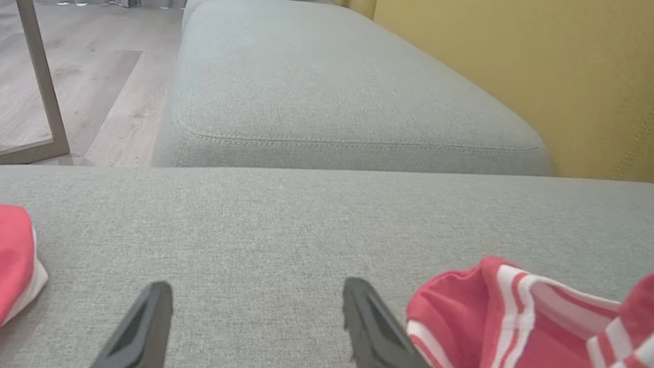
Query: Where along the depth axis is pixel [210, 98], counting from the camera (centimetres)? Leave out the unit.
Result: 61.3
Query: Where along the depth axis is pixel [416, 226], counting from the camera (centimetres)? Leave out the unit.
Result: 32.5
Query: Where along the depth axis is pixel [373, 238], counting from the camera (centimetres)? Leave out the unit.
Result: 30.3
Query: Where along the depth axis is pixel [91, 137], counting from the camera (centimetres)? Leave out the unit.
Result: 124.6
